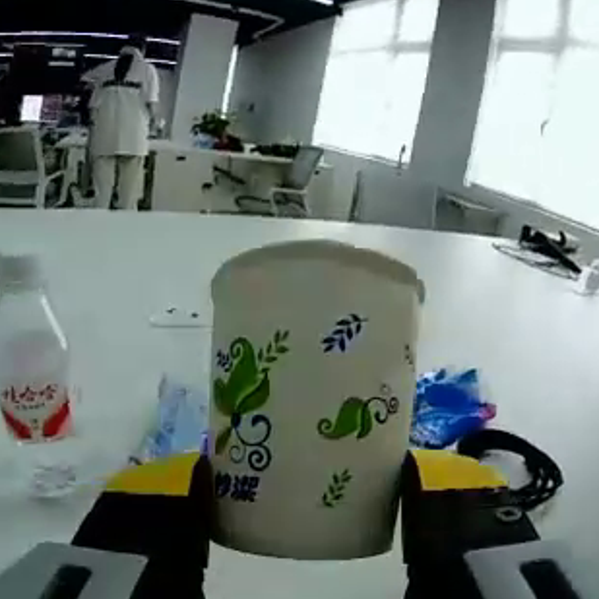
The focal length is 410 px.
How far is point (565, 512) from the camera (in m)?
0.278
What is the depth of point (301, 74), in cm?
509.6
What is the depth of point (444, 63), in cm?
298.9
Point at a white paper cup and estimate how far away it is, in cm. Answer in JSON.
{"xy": [316, 316], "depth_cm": 9.3}
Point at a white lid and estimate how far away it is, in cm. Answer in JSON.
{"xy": [14, 268], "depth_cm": 17.2}
